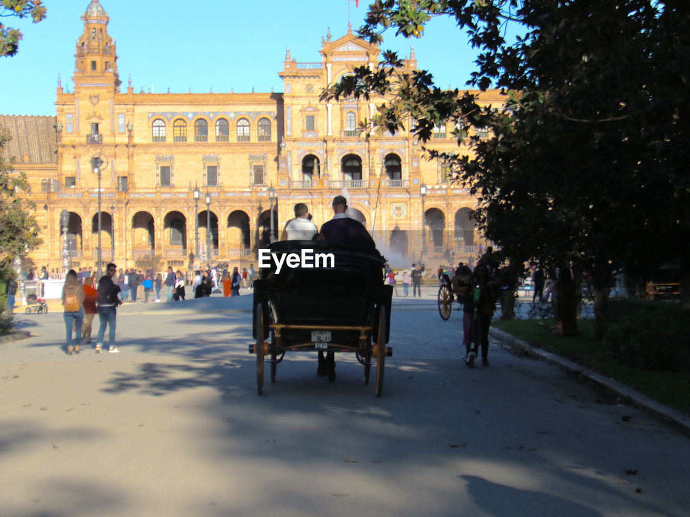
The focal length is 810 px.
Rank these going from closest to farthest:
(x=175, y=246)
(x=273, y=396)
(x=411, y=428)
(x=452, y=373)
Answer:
(x=411, y=428), (x=273, y=396), (x=452, y=373), (x=175, y=246)

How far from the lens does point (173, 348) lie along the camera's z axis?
1577 cm

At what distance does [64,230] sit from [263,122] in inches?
859

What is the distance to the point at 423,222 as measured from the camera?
206 feet

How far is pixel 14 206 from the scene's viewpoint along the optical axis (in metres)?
19.3

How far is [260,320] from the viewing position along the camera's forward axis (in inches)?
367

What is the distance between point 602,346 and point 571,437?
297 inches

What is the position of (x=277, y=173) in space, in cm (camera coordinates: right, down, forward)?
(-599, -761, 7222)

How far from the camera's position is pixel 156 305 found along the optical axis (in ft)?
113

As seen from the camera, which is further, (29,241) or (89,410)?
(29,241)

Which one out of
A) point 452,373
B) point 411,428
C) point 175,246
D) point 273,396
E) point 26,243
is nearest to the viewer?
point 411,428

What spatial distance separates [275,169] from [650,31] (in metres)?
67.1

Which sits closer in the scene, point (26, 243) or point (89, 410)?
point (89, 410)

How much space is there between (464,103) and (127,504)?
311 inches

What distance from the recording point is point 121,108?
74980mm

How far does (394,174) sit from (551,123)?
59.8m

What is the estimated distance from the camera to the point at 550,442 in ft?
22.7

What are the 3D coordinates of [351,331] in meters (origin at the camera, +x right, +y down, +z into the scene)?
(0.07, 0.84, 9.40)

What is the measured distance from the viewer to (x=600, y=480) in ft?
18.5

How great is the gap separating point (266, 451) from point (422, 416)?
2152 millimetres

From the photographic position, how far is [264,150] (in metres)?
75.4

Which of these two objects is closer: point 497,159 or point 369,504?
point 369,504

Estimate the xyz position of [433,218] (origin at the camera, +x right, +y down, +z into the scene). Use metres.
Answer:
(7.59, -3.43, 69.34)
